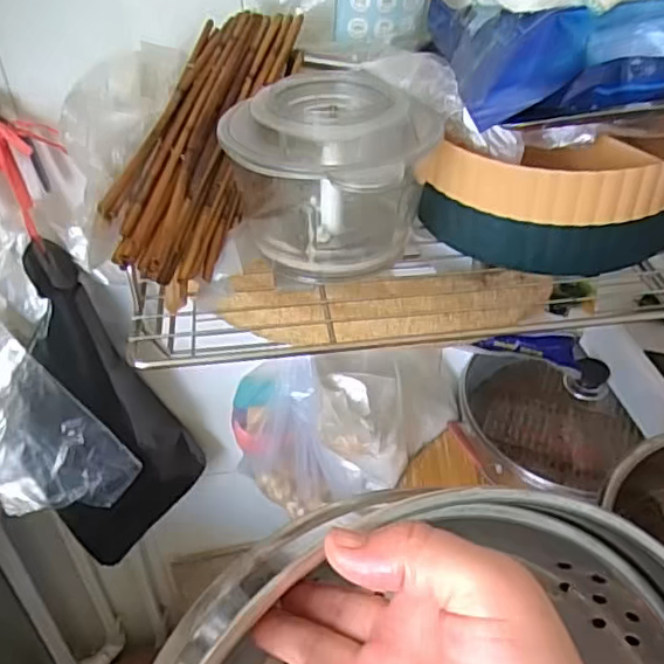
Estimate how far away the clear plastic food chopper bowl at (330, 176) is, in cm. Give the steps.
Opposite edges: (216, 135), (442, 135)
True span ≈ 17.9 cm
Span in the image = 442 - 216 = 226 px
Focal length ≈ 680 px
Distance = focal length × true span / span in the image = 680 × 17.9 / 226 = 53.9 cm
